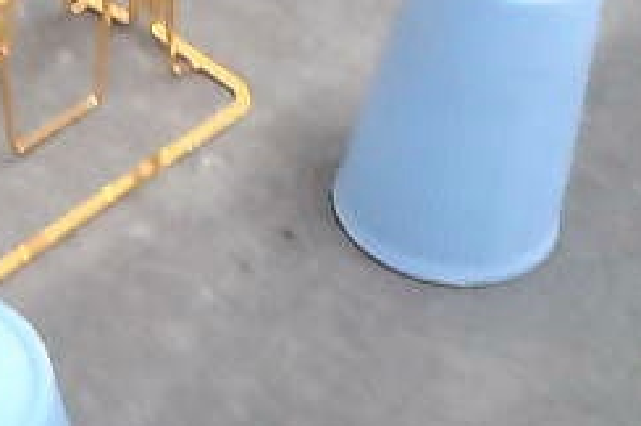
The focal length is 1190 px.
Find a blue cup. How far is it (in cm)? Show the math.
Pixel: (458, 164)
Edges: (380, 73), (581, 112)
Size in the image = sqrt((581 - 380)^2 + (112 - 73)^2) = 205 px
Real size: about 6.7 cm
Depth = focal length * real size / size in the image = 1190 * 6.7 / 205 = 38.9 cm
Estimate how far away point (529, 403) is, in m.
0.40
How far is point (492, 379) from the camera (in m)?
0.40
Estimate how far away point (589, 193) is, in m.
0.46
